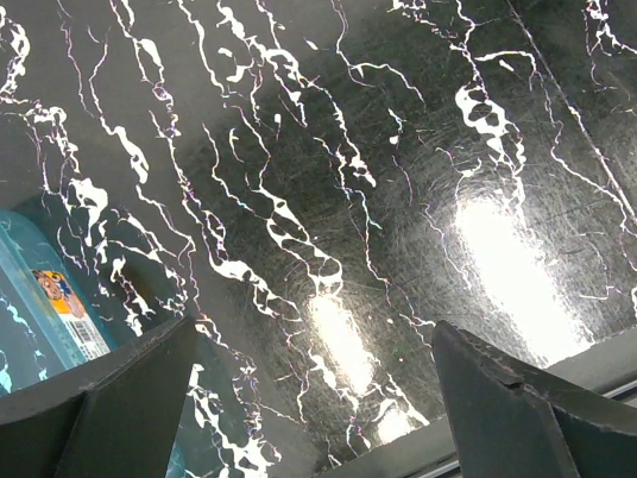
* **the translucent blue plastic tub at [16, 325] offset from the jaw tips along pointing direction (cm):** 14.6
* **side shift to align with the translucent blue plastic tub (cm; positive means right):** -27.3
